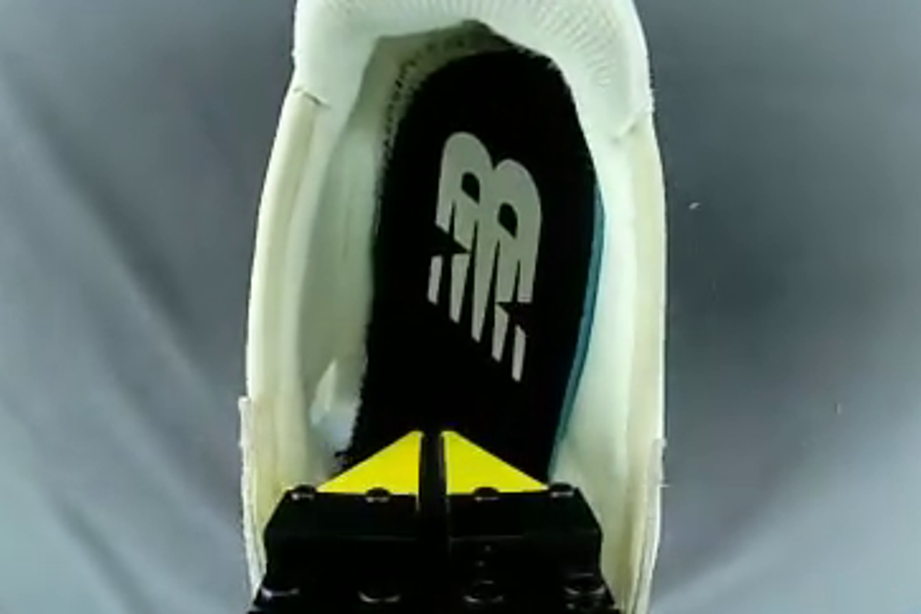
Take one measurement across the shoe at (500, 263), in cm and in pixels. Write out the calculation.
True size ~ 7.8 cm
Endpoints: (256, 252), (662, 271)
Apparent size = sqrt((662 - 256)**2 + (271 - 252)**2) = 406 px
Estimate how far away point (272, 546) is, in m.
0.07
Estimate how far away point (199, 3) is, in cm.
16.9
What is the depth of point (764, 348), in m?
0.17
